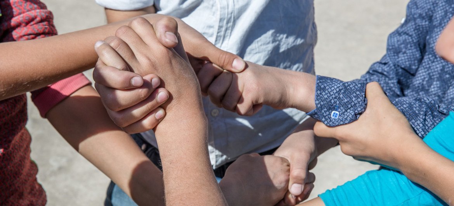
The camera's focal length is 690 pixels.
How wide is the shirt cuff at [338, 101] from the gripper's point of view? roughly 0.062 m
